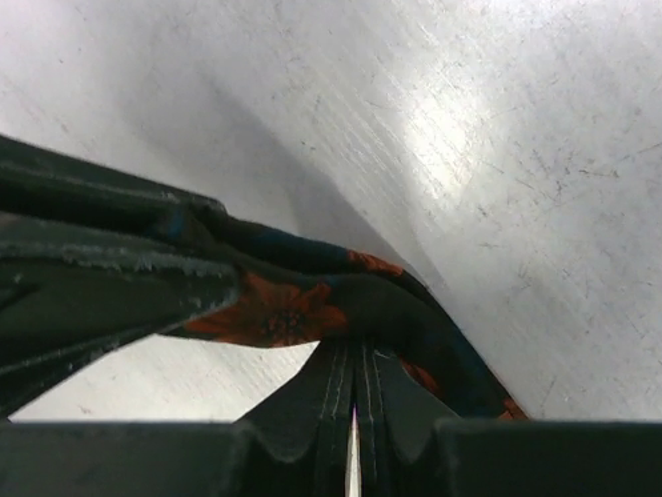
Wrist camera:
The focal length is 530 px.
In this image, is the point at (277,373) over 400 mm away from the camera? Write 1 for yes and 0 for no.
0
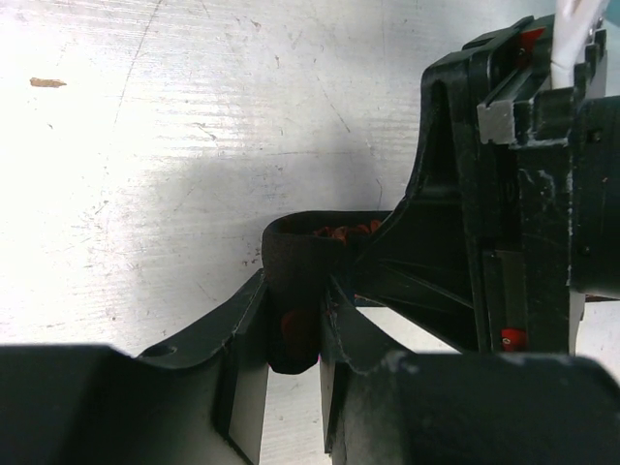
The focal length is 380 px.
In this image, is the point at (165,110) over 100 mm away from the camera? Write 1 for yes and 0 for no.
1
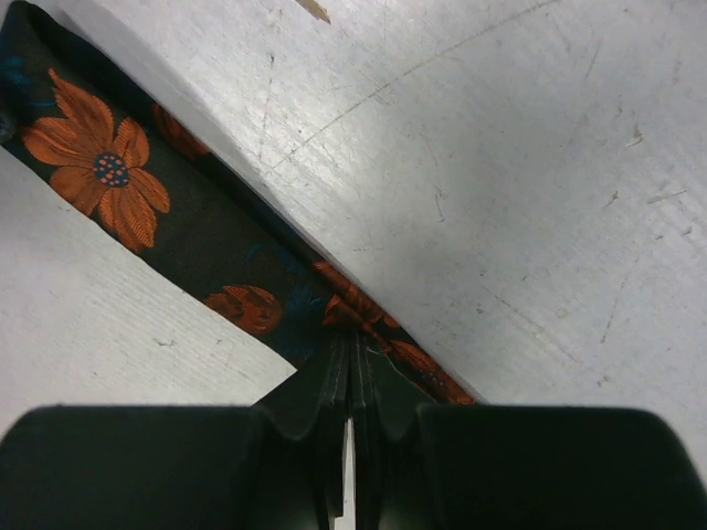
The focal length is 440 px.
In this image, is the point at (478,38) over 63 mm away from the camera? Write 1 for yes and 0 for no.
1
